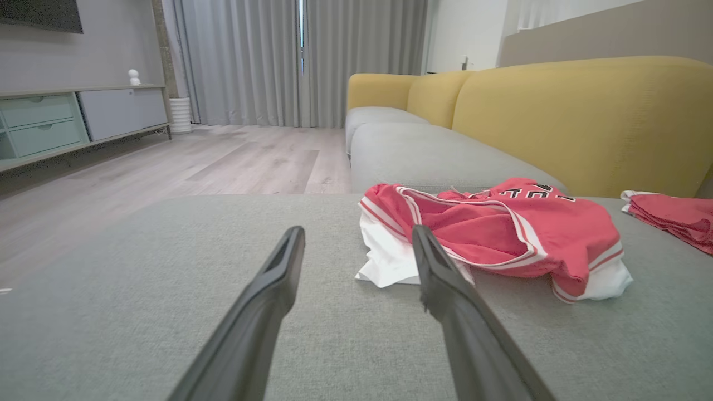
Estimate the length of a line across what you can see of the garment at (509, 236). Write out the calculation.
True size ≈ 26.6 cm
Edge pixels: (361, 219), (622, 249)
Apparent size = √((622 - 361)² + (249 - 219)²) = 263 px
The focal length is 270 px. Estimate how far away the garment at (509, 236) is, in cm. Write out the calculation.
Distance = focal length × true size / apparent size = 270 × 26.6 / 263 = 27.3 cm
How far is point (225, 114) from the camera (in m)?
3.56
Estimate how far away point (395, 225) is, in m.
0.31
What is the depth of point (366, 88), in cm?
271.9
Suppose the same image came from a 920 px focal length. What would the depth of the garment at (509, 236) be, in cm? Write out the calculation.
Distance = focal length × true size / apparent size = 920 × 26.6 / 263 = 93.0 cm
